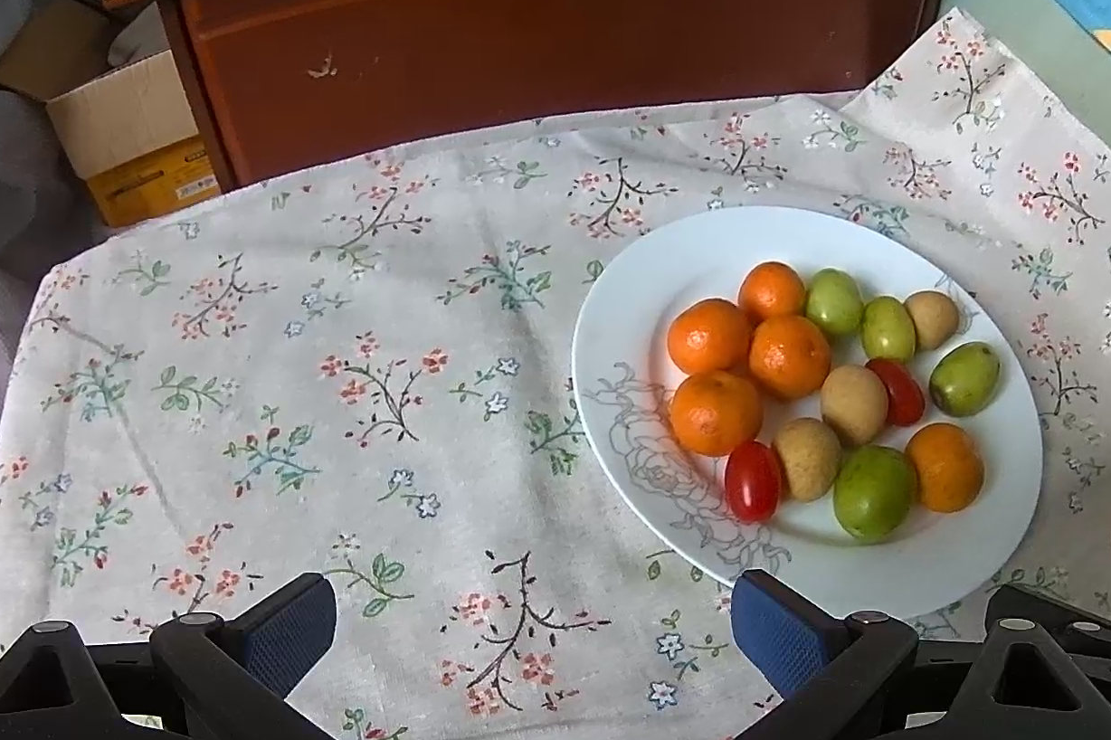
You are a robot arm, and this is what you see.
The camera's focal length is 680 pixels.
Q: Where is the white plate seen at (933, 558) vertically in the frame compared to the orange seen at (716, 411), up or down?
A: down
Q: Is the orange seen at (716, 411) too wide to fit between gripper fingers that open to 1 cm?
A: Yes
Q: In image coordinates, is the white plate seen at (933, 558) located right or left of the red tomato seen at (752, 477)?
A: right
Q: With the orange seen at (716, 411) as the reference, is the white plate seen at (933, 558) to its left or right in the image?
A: right
